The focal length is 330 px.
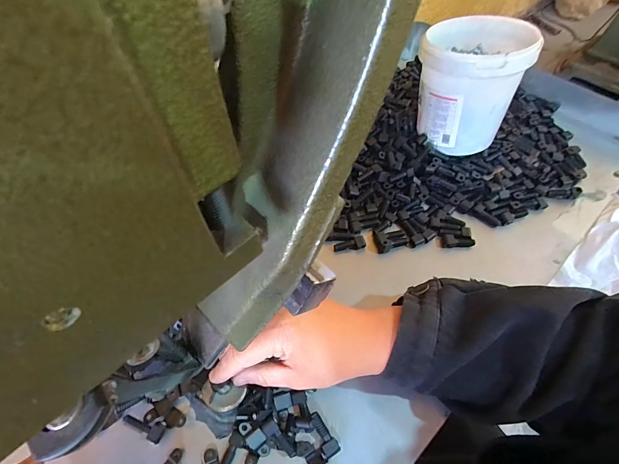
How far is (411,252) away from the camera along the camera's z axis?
378 millimetres

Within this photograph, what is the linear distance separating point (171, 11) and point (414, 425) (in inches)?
12.59

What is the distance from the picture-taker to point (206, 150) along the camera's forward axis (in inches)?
2.85

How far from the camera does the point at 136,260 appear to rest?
7.1cm

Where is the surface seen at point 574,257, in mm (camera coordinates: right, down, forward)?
(986, 99, 1213)

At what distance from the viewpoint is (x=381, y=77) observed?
0.10m

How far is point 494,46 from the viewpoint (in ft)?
1.39

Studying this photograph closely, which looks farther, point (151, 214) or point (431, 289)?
point (431, 289)

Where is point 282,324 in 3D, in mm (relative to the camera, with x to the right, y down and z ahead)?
(-18, 65, 222)

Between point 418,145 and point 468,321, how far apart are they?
0.27 meters

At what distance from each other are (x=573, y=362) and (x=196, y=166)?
0.940ft

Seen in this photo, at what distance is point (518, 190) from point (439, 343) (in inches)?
10.60

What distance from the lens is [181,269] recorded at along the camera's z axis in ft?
0.27

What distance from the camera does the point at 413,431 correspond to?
0.27 m

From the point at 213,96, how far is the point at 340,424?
29.3 centimetres

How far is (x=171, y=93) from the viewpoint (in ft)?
0.20

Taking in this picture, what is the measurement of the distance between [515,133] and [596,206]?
0.14 meters

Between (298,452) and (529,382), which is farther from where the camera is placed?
(298,452)

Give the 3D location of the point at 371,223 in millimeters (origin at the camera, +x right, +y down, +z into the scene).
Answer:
(74, -9, 392)

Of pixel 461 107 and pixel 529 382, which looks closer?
pixel 529 382

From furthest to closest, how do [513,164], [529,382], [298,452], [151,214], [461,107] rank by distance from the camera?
[513,164], [461,107], [298,452], [529,382], [151,214]

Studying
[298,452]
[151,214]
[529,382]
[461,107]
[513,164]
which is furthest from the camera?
[513,164]

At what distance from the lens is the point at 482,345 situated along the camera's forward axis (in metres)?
0.23
